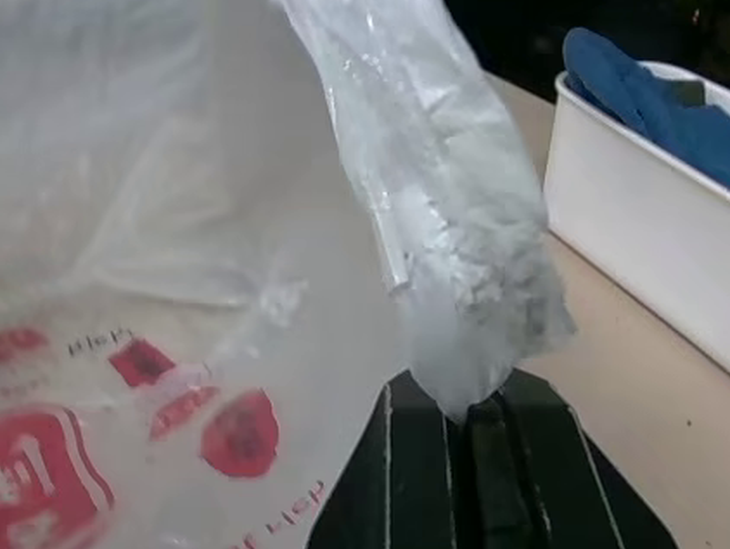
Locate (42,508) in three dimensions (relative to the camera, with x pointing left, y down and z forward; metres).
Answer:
(0.112, 0.081, 0.232)

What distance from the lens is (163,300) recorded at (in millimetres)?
309

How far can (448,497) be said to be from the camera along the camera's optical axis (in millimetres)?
61

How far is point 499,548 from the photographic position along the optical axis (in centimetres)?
5.8

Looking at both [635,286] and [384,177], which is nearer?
[384,177]

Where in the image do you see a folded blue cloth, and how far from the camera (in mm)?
[708, 134], 356 mm

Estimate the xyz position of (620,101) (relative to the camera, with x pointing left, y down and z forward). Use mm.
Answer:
(-136, -92, 367)

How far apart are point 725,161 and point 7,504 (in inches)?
13.83

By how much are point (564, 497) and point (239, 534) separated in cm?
18.8

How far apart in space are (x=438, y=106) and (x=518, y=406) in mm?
37

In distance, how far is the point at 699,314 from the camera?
349 mm

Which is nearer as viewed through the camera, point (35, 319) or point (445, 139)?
point (445, 139)

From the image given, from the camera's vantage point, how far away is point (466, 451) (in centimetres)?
6.9

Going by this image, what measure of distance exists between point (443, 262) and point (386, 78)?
28 millimetres

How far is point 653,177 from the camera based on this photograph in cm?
35.3

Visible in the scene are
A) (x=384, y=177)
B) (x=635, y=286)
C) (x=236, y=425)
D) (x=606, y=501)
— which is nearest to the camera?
(x=606, y=501)

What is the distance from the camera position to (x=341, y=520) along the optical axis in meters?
0.063

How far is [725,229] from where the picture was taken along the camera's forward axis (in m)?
0.324
